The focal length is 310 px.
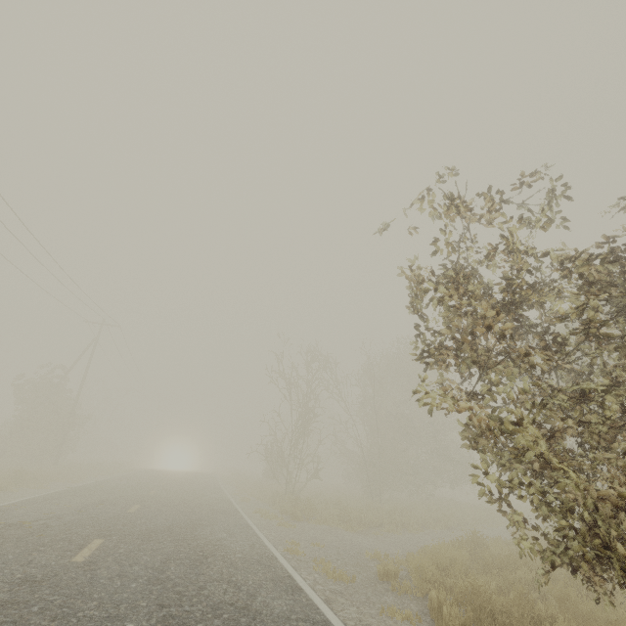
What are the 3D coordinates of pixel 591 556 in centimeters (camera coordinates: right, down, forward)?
(289, 253, 326)

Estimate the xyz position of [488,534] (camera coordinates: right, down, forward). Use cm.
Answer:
(840, 1060, 1498)

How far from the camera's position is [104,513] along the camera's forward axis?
8.83m

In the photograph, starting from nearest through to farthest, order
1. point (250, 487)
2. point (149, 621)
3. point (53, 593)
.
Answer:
point (149, 621)
point (53, 593)
point (250, 487)

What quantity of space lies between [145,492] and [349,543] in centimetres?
970

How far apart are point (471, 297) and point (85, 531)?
29.2 ft

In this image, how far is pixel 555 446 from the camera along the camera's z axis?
10.8 ft

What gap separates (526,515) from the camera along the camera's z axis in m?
24.8

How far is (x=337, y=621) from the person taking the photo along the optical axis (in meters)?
4.17

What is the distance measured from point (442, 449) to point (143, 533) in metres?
25.0

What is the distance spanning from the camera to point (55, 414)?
24.2 metres

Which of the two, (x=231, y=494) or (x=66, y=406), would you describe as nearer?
(x=231, y=494)

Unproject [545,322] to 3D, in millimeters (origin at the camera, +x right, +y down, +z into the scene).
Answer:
(3218, 129, 4336)

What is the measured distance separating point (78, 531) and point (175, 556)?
2.65 m

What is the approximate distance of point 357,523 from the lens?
45.3 ft

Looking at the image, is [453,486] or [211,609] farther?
[453,486]

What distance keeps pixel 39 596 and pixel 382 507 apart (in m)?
16.9

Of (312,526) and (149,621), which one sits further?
(312,526)

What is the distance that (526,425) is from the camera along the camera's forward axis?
3053mm

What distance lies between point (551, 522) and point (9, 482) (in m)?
31.1

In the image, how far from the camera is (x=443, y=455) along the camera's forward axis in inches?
965

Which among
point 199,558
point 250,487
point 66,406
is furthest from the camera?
point 66,406

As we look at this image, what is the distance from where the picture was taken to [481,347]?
4281 mm
